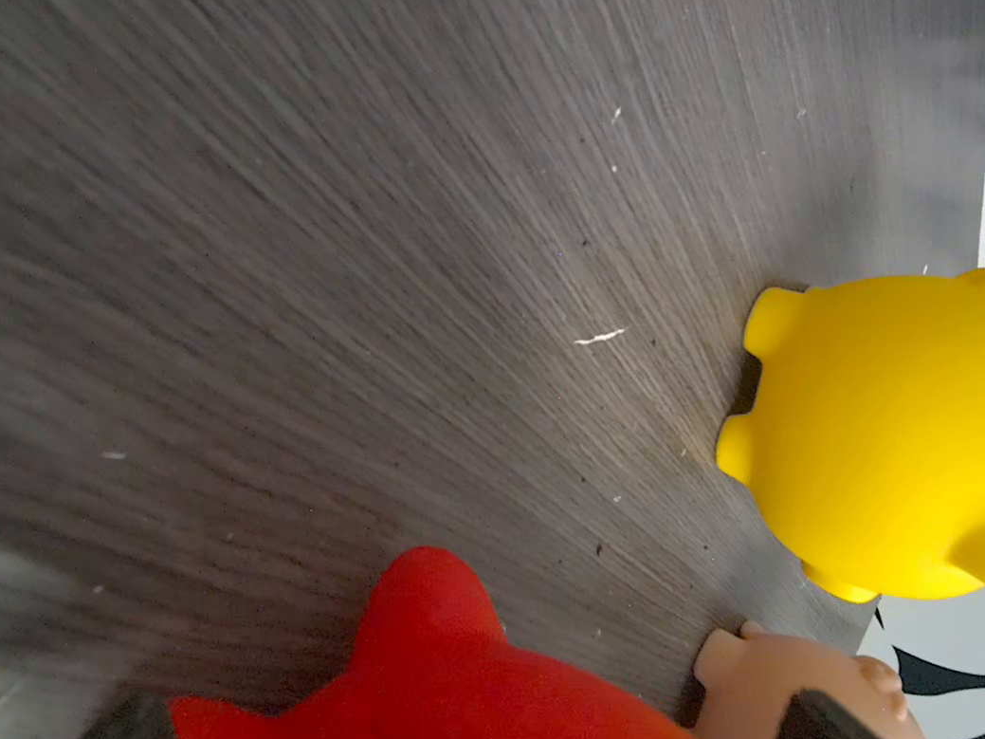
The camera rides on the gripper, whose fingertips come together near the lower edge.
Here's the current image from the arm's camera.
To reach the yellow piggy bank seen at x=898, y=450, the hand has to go right.
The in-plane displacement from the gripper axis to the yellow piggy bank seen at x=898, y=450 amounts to 14.0 cm to the right and 2.6 cm down.
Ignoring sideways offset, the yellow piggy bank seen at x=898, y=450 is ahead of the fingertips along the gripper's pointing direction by 11.0 cm.
